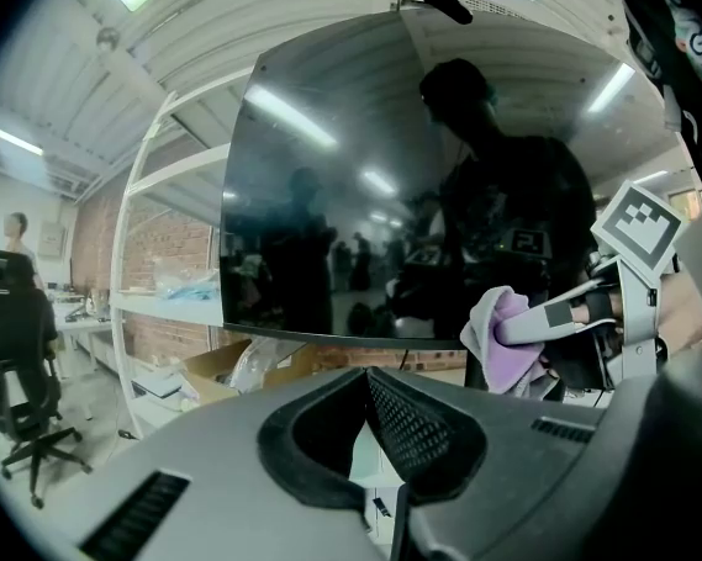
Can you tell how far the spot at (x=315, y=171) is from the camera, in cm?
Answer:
Looking through the camera, the spot at (x=315, y=171) is about 26.4 centimetres away.
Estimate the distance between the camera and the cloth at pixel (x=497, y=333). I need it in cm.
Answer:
The cloth at pixel (x=497, y=333) appears at a camera distance of 15.1 centimetres.
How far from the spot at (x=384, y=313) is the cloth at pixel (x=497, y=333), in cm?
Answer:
In the real scene, the cloth at pixel (x=497, y=333) and the spot at (x=384, y=313) are separated by 13.8 centimetres, point to point.
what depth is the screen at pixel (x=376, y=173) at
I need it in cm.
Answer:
The screen at pixel (x=376, y=173) lies at roughly 23.8 centimetres from the camera.
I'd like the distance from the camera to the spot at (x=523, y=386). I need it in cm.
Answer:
Along the camera's viewing axis, the spot at (x=523, y=386) is 11.7 centimetres out.
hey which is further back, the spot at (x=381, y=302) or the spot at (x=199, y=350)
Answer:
Between the spot at (x=381, y=302) and the spot at (x=199, y=350), the more distant from the lens is the spot at (x=199, y=350).
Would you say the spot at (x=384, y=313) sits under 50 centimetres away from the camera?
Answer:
yes
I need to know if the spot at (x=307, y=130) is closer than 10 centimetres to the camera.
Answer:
no
